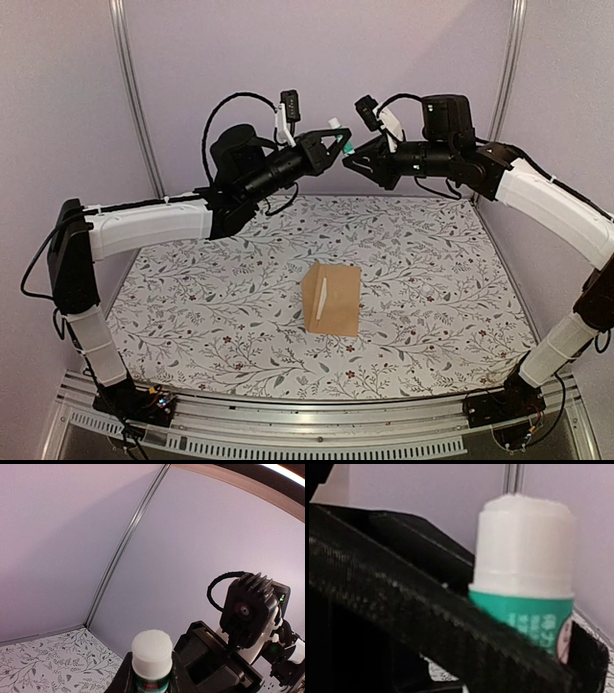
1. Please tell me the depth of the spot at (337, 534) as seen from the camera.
Around 7.1 cm
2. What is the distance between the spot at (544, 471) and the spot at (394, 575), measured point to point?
Around 73.9 cm
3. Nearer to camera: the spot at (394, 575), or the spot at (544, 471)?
The spot at (394, 575)
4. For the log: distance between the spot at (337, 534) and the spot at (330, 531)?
Around 0.2 cm
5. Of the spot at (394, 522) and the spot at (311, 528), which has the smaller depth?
The spot at (311, 528)
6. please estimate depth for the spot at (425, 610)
Around 5.8 cm
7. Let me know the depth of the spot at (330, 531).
Around 7.2 cm
